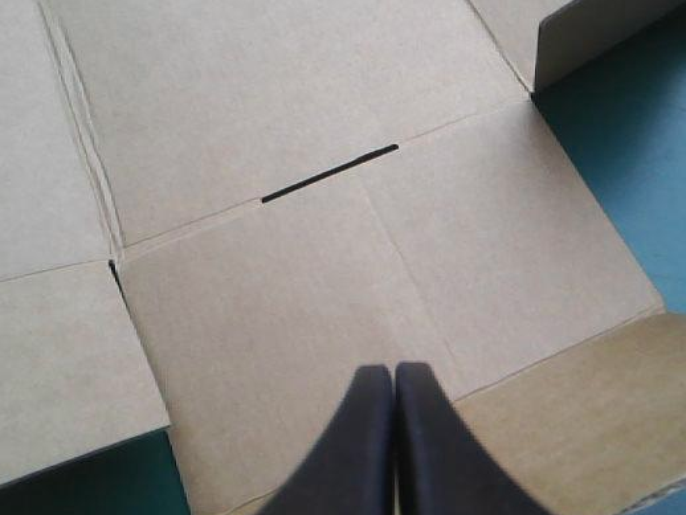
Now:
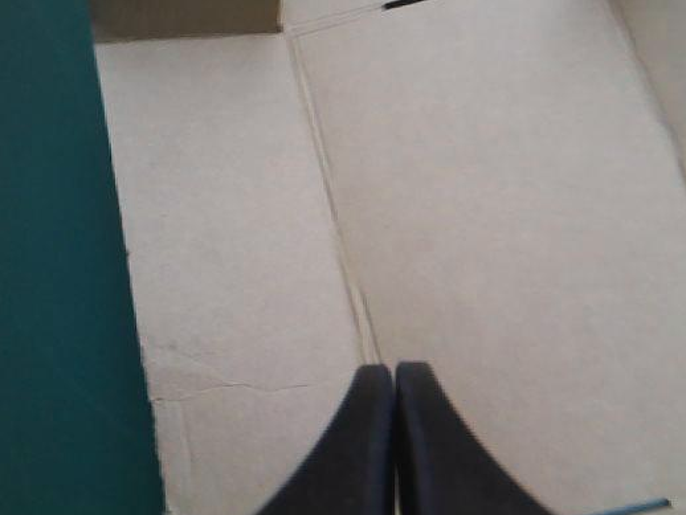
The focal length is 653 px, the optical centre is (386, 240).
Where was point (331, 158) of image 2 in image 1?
out of view
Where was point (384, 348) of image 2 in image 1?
[103, 72]
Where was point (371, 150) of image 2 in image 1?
out of view
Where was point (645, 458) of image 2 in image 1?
[383, 117]
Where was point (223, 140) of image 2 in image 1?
out of view
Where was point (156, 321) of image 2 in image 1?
out of view
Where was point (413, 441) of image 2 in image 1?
on the gripper
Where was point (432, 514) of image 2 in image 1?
on the gripper
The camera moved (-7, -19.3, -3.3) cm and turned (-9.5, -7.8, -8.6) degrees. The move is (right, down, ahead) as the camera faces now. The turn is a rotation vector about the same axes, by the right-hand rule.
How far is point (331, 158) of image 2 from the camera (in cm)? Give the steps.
Match in image 1: out of view, so can't triangulate
Depth by eye: about 35.6 cm
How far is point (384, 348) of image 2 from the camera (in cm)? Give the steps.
Match in image 1: (103, 72)
Lens distortion: small
Corrected for the turn = (103, 72) rotated by (9.5, 7.8, 8.6) degrees = (225, -74)
Parallax in y = -74 - 348 = -422 px
Pixels from centre = -74 - 240 = -314 px
Depth = (focal length * move down - pixels from centre * move ahead) / parallax = (653 * (-19.3) - (-314) * (-3.3)) / (-422) = (-12602.9 - 1036.2) / (-422) = -13639.1 / (-422) = 32.3 cm
